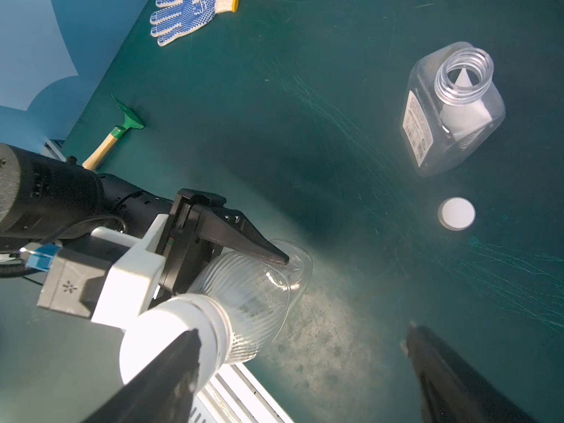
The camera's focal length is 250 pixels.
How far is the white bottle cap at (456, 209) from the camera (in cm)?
30.3
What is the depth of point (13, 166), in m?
0.15
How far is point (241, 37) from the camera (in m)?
0.48
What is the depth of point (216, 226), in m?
0.20
